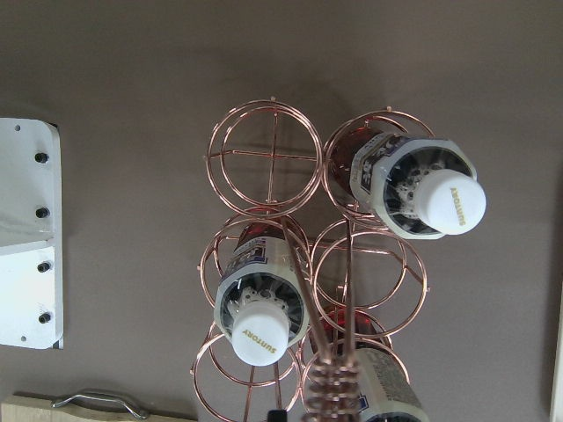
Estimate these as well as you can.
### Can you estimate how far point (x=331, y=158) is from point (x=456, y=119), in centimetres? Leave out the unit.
13.4

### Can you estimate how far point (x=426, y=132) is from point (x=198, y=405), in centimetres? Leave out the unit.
39.6

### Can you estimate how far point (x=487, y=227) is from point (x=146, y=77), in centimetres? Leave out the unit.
38.5

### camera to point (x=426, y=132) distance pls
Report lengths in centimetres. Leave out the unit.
40.7

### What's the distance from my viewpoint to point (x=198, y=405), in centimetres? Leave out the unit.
47.8

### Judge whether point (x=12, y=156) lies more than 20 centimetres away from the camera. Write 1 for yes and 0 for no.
1

